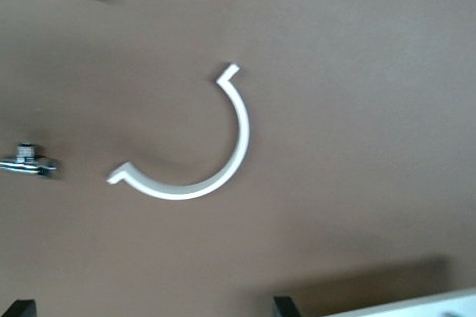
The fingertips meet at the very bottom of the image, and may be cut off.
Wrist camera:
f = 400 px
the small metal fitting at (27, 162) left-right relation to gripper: Left.
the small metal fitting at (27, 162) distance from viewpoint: 46.5 cm.
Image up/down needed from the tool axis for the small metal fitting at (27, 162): Up.
